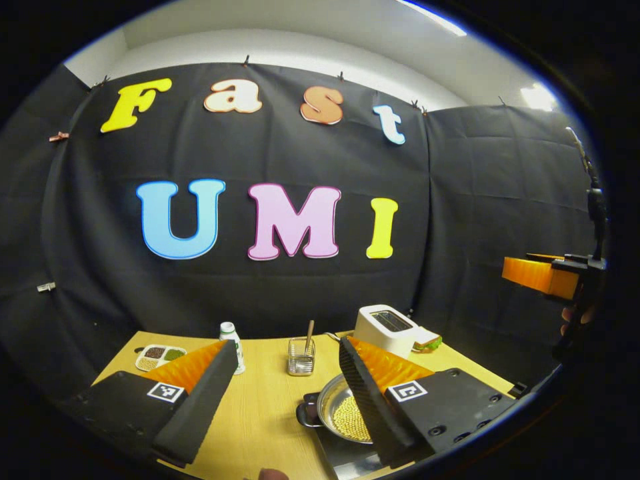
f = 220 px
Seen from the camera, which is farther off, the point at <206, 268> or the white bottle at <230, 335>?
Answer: It's the point at <206, 268>.
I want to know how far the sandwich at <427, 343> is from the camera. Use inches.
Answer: Its depth is about 22.4 inches.
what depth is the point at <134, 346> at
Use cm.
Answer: I'd say 43.6 centimetres.
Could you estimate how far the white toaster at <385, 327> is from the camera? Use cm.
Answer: 54.7 centimetres or so.
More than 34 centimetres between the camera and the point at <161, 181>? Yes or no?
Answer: yes
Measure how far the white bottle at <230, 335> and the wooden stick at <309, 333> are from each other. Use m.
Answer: They're about 0.230 metres apart.
